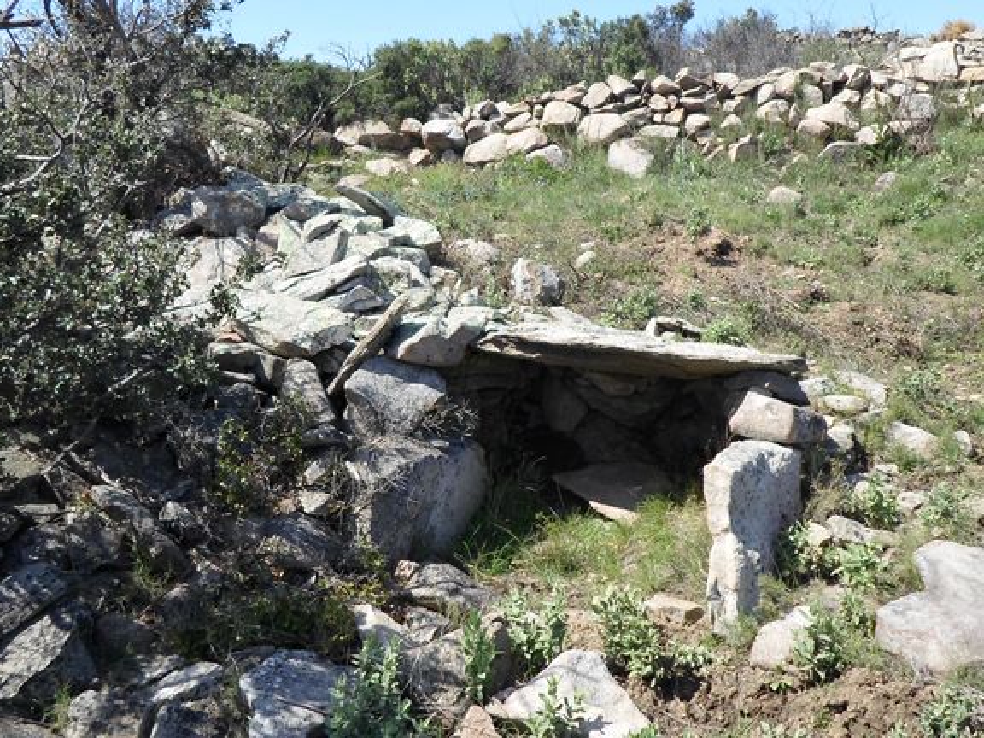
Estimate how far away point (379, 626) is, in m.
4.988
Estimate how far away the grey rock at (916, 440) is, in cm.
594.7
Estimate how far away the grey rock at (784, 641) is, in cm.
470.7
